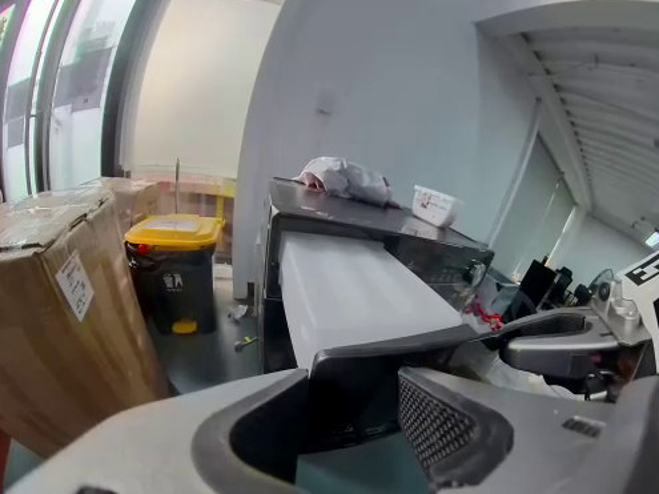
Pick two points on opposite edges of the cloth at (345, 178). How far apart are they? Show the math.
Real size ~ 25.8 cm
Endpoints: (304, 167), (390, 191)
Apparent size = sqrt((390 - 304)**2 + (191 - 167)**2) = 89 px
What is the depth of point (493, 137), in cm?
129.7
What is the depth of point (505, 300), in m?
1.581
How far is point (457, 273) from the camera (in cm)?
44.2
